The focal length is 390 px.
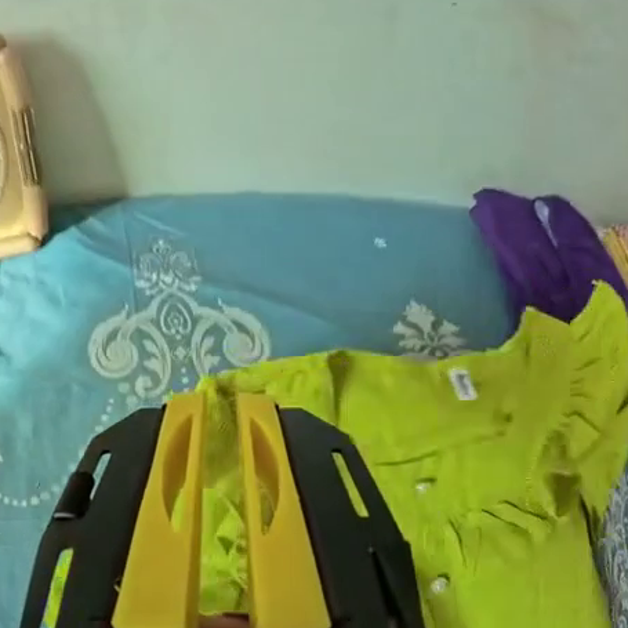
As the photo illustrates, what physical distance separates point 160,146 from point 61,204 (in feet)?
0.828

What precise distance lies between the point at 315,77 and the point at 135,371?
2.099ft

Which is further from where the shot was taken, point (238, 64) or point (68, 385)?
point (238, 64)

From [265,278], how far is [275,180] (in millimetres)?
284

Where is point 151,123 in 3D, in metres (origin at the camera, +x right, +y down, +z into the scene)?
(-0.293, -0.392, 0.692)

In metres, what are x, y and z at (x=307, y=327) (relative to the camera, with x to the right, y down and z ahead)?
(-0.011, 0.023, 0.664)

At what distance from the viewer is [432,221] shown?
97.9 centimetres

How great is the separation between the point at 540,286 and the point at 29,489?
0.990 m

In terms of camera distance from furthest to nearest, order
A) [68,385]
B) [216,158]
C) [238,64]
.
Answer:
[216,158], [238,64], [68,385]

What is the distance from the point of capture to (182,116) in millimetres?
702

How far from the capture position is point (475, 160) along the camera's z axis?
92.6cm

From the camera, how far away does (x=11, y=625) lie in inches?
10.14

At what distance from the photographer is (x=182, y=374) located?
552 millimetres

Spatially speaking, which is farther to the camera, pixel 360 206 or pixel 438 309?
pixel 360 206

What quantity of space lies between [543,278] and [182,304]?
2.428 ft

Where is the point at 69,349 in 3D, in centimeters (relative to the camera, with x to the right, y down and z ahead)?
(-37.9, 4.1, 52.7)

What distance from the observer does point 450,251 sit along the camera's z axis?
0.916 metres

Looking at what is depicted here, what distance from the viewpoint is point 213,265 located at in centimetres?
70.5

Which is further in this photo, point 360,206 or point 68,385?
point 360,206

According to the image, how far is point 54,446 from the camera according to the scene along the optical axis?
0.426 meters

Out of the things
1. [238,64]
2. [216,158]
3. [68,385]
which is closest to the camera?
[68,385]

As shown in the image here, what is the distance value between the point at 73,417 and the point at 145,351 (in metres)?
0.152

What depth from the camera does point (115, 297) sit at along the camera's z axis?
611 mm
